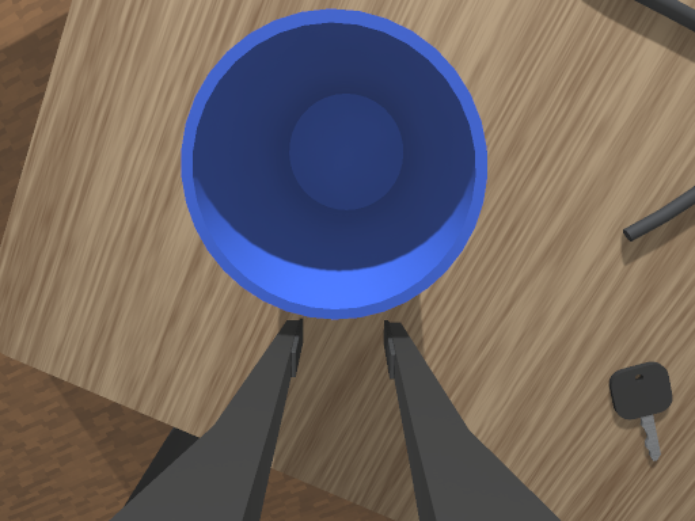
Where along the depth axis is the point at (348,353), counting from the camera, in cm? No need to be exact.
Close to 25 cm.

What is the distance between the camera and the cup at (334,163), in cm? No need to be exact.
Around 22 cm.

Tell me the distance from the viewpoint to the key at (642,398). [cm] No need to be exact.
I'd say 25 cm.

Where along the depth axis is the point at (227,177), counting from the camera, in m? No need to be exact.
That's 0.15 m.

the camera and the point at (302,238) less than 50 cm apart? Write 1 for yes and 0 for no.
1

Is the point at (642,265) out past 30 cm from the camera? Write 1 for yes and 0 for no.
0

